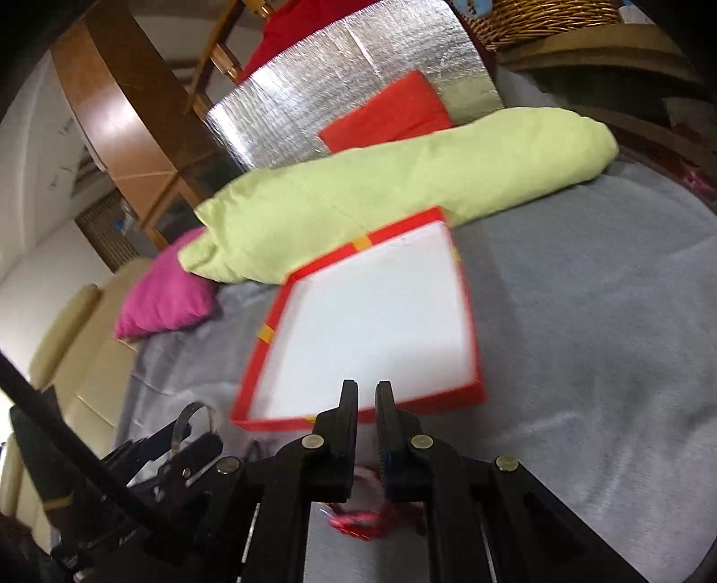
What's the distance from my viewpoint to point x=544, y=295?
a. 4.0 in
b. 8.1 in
b. 8.1 in
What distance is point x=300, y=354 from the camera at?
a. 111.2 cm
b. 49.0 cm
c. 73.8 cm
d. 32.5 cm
d. 32.5 cm
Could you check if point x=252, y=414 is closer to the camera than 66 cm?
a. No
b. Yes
b. Yes
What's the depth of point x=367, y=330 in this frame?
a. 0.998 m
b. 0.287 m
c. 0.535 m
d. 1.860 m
b. 0.287 m
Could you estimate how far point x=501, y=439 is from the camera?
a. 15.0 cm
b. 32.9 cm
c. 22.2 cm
a. 15.0 cm
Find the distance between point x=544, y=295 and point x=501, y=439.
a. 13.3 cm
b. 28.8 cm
a. 13.3 cm
